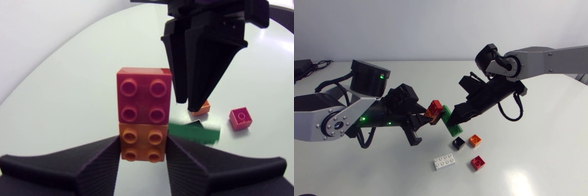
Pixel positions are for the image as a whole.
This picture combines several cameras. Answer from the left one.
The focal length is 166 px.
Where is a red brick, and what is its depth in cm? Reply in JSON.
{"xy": [143, 96], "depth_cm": 9.7}
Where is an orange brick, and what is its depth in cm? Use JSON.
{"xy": [143, 143], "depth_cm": 10.5}
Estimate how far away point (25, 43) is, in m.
0.50
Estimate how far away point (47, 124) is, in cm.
34.2
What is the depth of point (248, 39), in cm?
43.1
